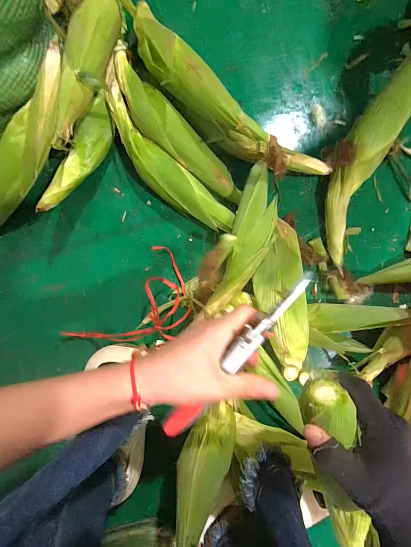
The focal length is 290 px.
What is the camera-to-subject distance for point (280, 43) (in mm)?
582

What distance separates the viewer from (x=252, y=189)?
1.553 ft

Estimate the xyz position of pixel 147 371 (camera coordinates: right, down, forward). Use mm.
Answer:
(-48, 81, 231)

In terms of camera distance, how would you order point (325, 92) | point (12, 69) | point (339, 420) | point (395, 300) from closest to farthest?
point (339, 420), point (12, 69), point (395, 300), point (325, 92)

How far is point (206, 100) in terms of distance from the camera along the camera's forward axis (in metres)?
0.449

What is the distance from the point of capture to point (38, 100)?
0.450m

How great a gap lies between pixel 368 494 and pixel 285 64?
0.680 m

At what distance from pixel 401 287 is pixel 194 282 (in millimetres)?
370

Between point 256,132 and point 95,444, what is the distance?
435 millimetres

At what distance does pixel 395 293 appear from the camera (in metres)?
0.518

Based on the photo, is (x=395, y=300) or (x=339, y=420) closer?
(x=339, y=420)

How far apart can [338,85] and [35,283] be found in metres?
0.686

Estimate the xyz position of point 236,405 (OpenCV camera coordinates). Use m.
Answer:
(0.048, 0.209, 0.436)

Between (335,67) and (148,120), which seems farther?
(335,67)

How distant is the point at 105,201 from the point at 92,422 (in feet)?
1.361

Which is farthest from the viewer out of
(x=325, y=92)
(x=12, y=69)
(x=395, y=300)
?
(x=325, y=92)

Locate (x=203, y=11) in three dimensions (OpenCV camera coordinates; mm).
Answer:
(-3, -510, 598)

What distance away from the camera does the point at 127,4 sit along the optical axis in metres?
0.523

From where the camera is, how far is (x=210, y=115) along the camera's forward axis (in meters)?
0.459

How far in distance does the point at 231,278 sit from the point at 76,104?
36.7 centimetres

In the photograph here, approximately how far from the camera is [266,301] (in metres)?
0.461

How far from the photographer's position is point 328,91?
56.7 centimetres

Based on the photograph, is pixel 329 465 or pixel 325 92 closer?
pixel 329 465
